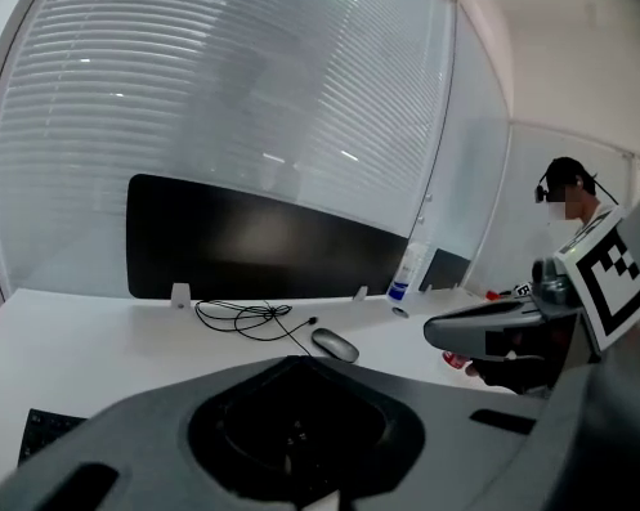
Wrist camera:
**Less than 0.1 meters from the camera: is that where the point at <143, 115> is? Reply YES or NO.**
NO

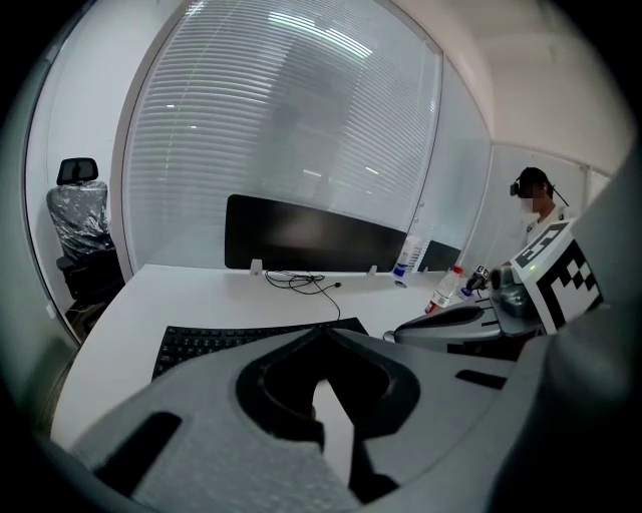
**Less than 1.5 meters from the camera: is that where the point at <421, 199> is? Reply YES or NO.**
YES

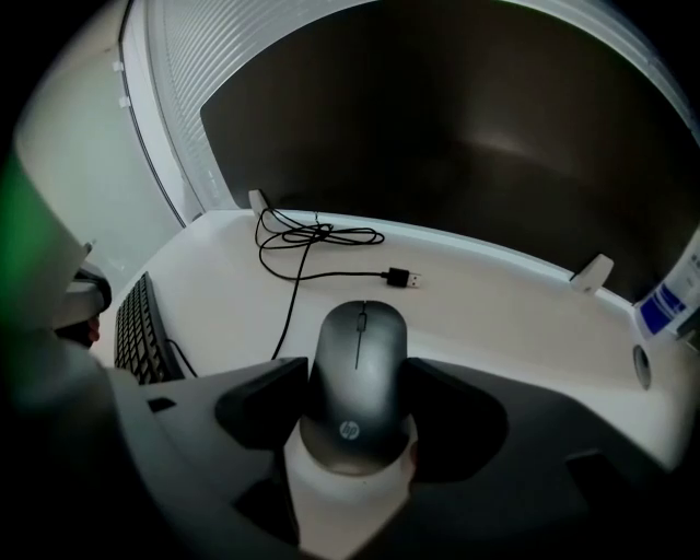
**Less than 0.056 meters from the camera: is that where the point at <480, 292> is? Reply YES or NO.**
NO

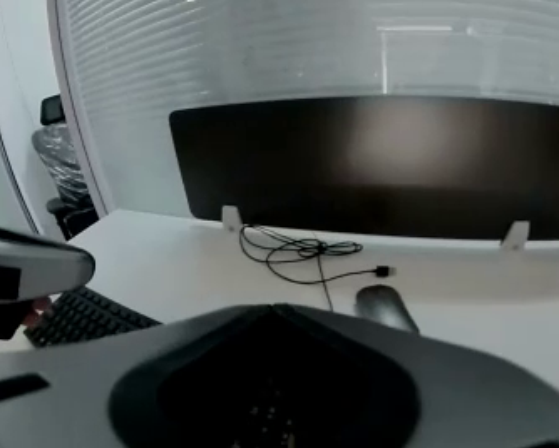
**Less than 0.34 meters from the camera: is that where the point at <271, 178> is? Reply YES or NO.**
NO

